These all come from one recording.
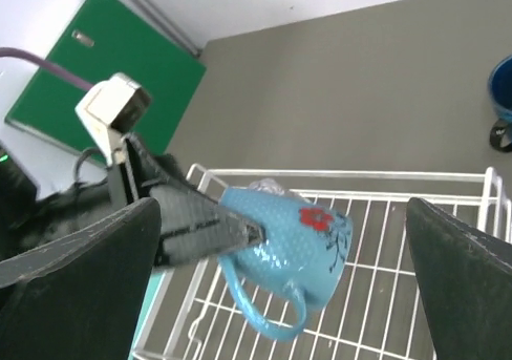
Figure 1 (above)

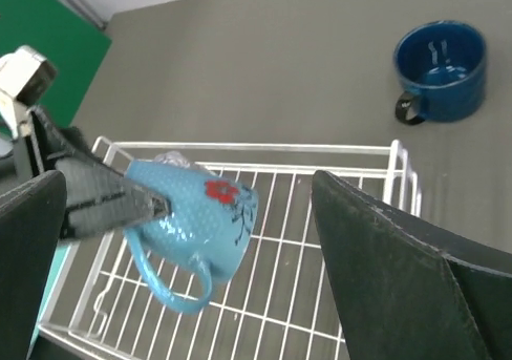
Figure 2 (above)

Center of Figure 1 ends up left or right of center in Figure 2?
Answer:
left
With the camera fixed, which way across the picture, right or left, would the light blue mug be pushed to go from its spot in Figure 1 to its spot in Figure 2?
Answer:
left
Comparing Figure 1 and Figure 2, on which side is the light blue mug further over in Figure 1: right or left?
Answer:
right
